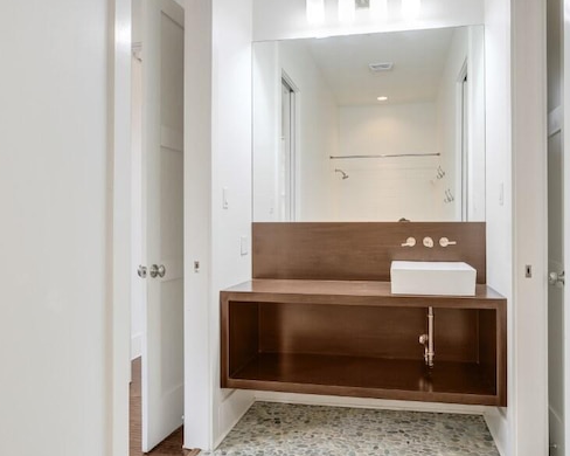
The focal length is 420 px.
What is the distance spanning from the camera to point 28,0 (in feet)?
3.13

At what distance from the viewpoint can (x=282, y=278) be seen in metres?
2.55

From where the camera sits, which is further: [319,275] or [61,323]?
[319,275]

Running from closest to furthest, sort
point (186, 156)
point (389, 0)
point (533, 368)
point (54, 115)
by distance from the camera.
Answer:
point (54, 115) < point (533, 368) < point (186, 156) < point (389, 0)

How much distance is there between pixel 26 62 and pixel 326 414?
2.17m

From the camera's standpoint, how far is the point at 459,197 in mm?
2337

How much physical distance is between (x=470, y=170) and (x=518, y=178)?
0.66 m

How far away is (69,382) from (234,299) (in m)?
1.06

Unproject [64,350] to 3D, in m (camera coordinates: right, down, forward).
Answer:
(-0.54, 0.30, 1.09)

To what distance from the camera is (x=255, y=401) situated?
102 inches

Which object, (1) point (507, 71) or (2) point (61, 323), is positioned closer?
(2) point (61, 323)

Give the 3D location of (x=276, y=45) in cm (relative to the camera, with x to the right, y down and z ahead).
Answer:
(-5, -112, 255)

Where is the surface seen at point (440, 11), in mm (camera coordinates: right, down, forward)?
(891, -1236, 2304)

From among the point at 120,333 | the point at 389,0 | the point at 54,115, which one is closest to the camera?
the point at 54,115

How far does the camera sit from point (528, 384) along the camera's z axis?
1696 millimetres

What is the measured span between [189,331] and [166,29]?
1.50 m

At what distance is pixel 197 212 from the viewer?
78.6 inches

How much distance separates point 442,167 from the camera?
238 cm

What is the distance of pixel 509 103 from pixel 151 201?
1673mm

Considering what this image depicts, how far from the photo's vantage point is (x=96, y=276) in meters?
1.20

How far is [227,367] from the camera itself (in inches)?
83.7

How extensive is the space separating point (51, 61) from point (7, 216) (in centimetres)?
39

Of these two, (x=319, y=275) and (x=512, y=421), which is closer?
(x=512, y=421)
